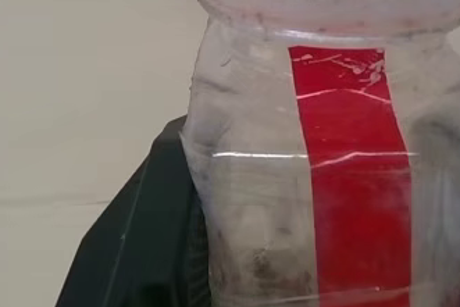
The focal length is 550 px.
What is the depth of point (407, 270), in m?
0.066
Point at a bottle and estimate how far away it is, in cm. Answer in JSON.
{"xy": [341, 140], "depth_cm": 6.4}
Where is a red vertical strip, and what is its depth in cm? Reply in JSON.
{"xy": [360, 166], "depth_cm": 6.2}
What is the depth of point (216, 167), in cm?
6.6
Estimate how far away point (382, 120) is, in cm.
6.6
